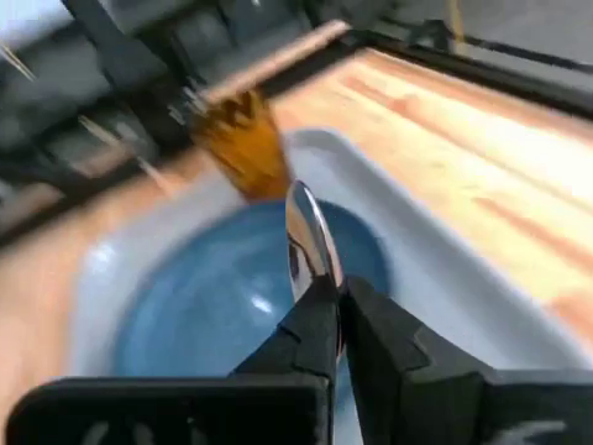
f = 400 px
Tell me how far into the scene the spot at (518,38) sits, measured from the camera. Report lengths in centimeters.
approx. 212.1 cm
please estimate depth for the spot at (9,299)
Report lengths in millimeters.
approx. 511 mm
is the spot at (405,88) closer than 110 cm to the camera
yes
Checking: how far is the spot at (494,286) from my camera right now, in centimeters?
approx. 28.8 cm
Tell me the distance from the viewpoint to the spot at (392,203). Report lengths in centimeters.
approx. 38.4 cm
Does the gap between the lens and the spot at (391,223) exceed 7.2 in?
yes
